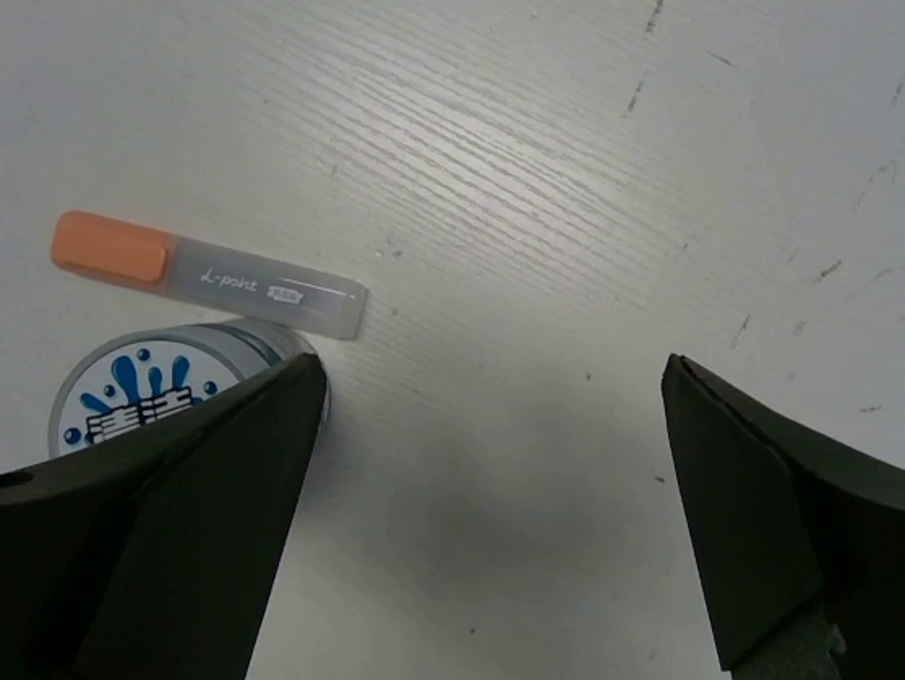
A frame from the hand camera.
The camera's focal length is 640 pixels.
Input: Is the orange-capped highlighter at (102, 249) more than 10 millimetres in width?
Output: Yes.
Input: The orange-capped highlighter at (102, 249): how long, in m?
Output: I'd guess 0.116 metres.
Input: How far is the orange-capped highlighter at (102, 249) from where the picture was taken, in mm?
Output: 234 millimetres.
